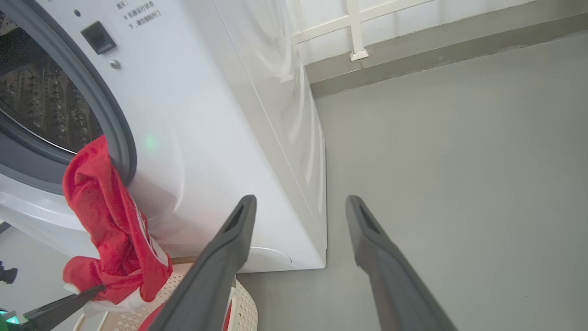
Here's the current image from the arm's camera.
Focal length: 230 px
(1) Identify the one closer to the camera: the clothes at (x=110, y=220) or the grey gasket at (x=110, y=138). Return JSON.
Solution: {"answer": "grey gasket"}
